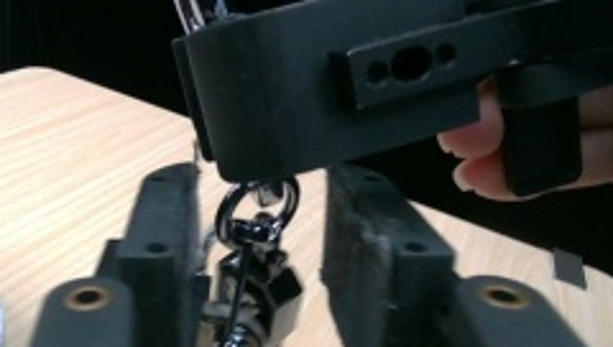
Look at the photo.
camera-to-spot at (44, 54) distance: 1.3 metres.
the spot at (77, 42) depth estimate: 1.3 metres.
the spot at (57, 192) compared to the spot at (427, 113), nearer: The spot at (427, 113).
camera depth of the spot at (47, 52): 1.3 metres.
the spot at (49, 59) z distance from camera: 1.3 metres.
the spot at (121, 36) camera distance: 1.2 metres.
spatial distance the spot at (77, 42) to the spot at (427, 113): 1.3 metres.
